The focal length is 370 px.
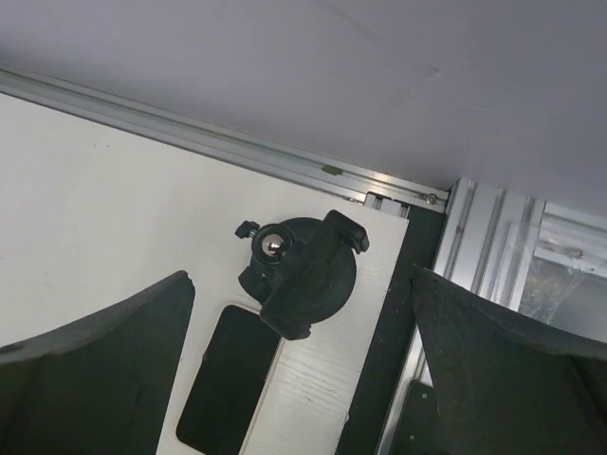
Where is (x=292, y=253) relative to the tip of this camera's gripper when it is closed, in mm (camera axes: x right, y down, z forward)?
(-5, -6, 60)

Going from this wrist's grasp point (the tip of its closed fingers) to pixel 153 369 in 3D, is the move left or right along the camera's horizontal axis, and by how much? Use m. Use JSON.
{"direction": "left", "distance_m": 0.044}

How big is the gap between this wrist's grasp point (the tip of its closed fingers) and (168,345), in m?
0.055

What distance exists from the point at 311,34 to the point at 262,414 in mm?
344

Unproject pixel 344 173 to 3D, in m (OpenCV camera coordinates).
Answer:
(0.046, -0.068, 0.427)

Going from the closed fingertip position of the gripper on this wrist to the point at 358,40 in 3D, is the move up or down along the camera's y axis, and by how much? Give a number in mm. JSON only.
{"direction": "up", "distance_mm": 142}

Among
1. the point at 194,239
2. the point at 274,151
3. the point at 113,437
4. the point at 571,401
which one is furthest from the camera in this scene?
the point at 274,151

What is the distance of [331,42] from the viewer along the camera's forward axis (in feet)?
0.815

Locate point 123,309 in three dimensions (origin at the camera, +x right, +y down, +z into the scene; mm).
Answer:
(-50, 21, 101)

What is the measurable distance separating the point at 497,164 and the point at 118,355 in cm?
34.1

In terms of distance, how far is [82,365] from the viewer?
0.076 m

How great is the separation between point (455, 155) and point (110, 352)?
0.331 meters

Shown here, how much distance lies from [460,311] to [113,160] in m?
0.445

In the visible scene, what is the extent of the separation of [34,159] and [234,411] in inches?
15.12

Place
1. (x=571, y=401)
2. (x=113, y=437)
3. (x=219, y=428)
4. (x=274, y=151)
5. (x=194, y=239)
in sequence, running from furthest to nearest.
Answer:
(x=274, y=151) > (x=194, y=239) > (x=219, y=428) > (x=113, y=437) > (x=571, y=401)

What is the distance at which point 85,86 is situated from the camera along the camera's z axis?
1.602ft

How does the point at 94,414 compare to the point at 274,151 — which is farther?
the point at 274,151

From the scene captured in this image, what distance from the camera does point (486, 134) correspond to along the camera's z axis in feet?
0.956

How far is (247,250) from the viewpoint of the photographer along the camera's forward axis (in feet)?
1.316

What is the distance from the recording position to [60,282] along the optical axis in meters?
0.418

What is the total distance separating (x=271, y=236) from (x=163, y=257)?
23.5 cm

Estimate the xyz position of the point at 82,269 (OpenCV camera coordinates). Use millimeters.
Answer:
(-254, 42, 418)

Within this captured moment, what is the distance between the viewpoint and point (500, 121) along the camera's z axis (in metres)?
0.271

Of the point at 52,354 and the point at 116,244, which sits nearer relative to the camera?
the point at 52,354

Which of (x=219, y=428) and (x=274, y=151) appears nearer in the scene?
(x=219, y=428)

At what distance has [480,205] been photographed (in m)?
0.382

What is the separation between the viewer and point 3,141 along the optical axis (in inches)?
18.05
